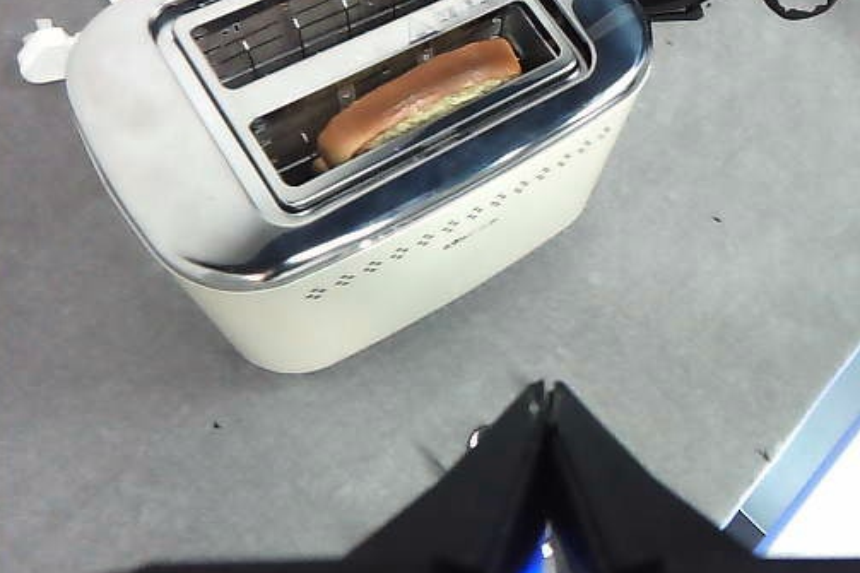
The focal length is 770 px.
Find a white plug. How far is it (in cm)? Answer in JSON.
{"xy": [41, 60], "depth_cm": 50.0}
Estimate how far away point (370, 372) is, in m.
0.474
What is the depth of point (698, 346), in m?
0.515
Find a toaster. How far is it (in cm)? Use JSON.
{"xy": [209, 79], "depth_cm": 32.9}
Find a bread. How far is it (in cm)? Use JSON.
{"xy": [462, 74], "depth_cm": 33.7}
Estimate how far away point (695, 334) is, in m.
0.518
